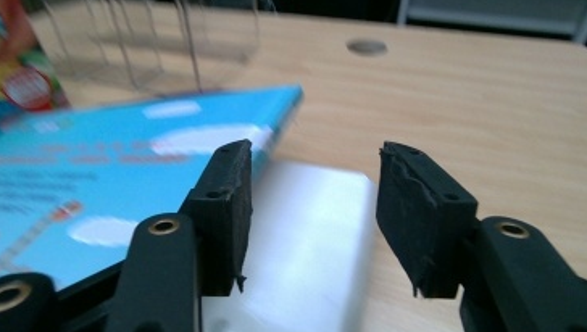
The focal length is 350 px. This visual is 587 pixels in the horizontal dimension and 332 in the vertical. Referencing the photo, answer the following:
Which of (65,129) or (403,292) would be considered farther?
(65,129)

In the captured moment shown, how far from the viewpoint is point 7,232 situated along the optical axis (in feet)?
0.51

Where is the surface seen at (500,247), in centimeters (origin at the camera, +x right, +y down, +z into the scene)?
(3.7, 1.4, 6.3)

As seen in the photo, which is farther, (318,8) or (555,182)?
(318,8)

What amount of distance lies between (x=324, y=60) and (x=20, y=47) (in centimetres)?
29.4

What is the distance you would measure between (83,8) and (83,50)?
0.140ft

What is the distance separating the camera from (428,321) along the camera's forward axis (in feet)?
0.57

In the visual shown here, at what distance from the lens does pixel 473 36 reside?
1.499ft

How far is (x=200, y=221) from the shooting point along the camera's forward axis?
0.07 metres

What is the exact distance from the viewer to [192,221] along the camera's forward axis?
0.233ft

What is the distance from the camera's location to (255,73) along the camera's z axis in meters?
0.39

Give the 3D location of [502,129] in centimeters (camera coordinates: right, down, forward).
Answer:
(17.6, -3.1, 29.6)

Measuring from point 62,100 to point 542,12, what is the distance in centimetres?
187.9

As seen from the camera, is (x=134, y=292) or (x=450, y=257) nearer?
(x=134, y=292)

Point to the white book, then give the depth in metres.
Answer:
(308,247), 0.163 metres

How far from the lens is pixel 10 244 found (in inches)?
5.78

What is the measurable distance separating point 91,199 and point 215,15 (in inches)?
8.94

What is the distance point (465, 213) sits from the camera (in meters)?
0.07
